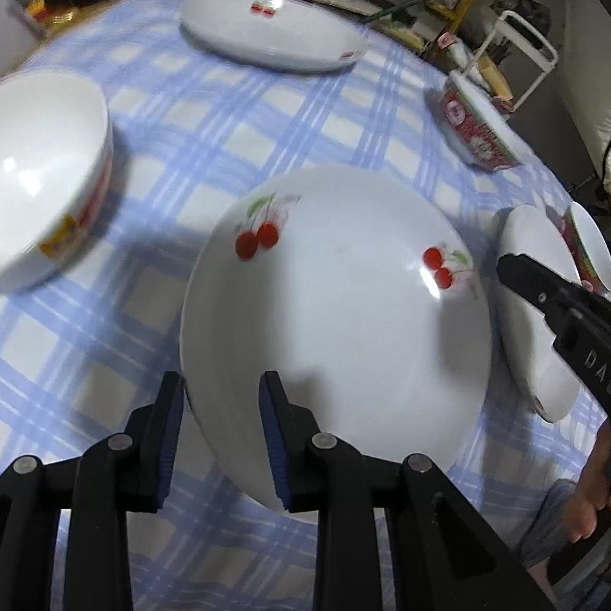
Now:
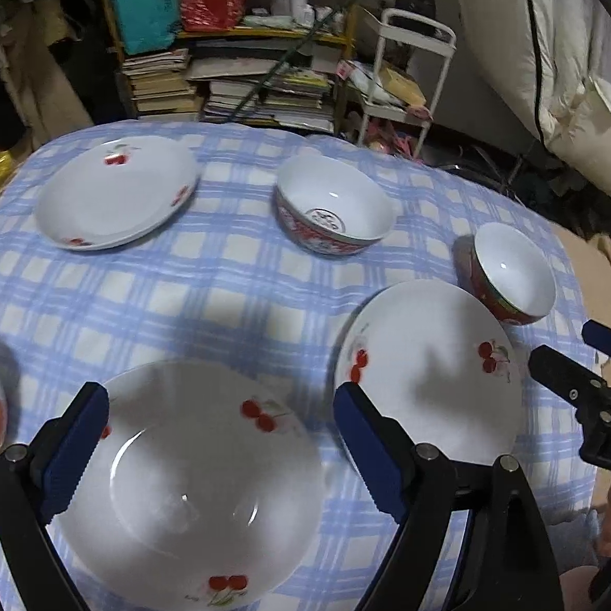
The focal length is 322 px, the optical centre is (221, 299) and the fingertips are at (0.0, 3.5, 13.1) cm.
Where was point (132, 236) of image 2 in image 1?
[297, 67]
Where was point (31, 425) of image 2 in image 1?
[137, 220]
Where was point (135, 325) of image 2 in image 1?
[305, 140]
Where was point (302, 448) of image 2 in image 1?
[475, 313]
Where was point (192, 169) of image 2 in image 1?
[357, 42]
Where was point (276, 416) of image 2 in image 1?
[457, 272]
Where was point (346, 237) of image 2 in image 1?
[504, 148]
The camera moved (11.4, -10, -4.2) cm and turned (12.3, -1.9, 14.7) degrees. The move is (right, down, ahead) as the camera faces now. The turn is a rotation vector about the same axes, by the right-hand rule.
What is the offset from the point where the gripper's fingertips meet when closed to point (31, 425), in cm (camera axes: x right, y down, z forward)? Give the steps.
Match in image 1: (137, 220)
Lens distortion: too large to triangulate
Depth by eye ≈ 22.0 cm
Right of the camera ≈ -15.9 cm
Down from the camera ≈ 10.5 cm
Offset = (right, down, depth) − fingertips = (-15.9, 10.5, 22.0) − (0.0, 3.5, 13.1) = (-15.9, 7.0, 8.9) cm
If I closed now, would that point be between the fingertips? no
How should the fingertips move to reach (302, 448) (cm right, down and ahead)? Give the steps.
Match in image 1: (475, 313)
Lens distortion: too large to triangulate
Depth by eye ≈ 19.0 cm
Right of the camera ≈ 5.3 cm
Down from the camera ≈ 9.8 cm
Offset = (right, down, depth) − fingertips = (5.3, 9.8, 19.0) − (0.0, 3.5, 13.1) = (5.3, 6.3, 5.9) cm
If I closed now, would that point be between the fingertips? no
